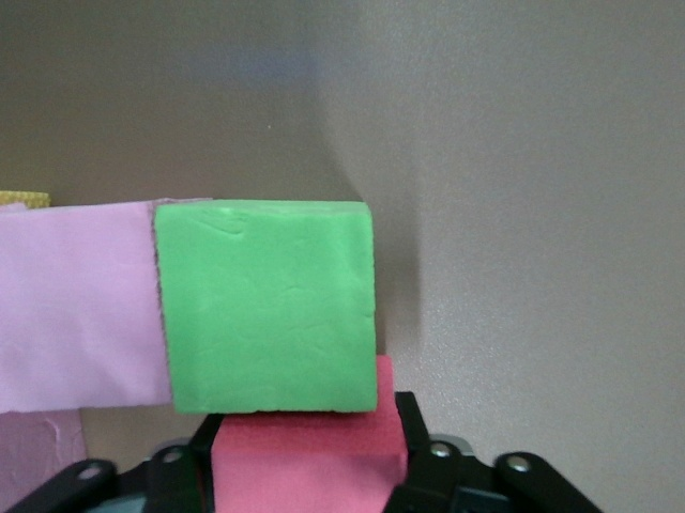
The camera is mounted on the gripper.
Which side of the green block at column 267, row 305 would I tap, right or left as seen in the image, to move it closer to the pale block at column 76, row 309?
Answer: right
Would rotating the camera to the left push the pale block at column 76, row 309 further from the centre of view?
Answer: no
